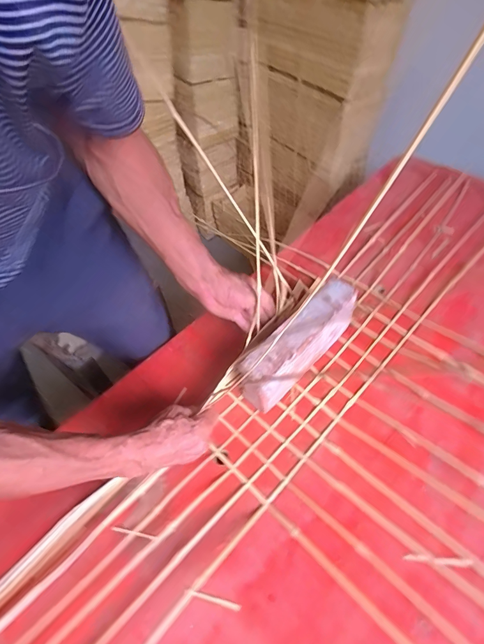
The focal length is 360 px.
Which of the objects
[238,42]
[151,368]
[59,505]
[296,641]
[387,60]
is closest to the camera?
[296,641]

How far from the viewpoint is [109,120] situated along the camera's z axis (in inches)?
12.13

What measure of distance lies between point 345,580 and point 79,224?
53.8cm

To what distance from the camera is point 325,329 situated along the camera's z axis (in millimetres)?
545

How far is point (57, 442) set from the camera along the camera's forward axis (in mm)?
362

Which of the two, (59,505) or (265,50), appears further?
(265,50)

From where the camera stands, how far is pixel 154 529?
1.583 ft

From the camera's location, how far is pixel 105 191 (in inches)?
16.90

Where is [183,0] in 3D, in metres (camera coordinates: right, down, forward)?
(-0.169, -0.929, 1.027)

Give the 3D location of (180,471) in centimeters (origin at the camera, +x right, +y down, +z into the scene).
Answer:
(-9.2, 22.4, 53.2)

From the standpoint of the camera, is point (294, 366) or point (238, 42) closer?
point (294, 366)

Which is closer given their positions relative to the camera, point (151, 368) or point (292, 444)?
point (292, 444)

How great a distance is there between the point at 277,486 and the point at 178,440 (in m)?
0.167

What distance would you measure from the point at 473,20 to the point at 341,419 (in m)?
0.906

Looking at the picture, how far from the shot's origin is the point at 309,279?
0.729m

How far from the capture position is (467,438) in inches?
20.41

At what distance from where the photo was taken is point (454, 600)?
0.423 meters

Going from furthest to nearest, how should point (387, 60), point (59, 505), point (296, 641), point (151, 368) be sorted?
1. point (387, 60)
2. point (151, 368)
3. point (59, 505)
4. point (296, 641)

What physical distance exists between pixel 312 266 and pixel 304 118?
658 mm

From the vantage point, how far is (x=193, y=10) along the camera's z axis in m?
1.076

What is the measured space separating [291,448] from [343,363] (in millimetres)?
174

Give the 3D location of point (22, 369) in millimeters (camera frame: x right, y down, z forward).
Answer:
(-392, 85, 634)

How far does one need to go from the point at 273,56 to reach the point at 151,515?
1.289 meters
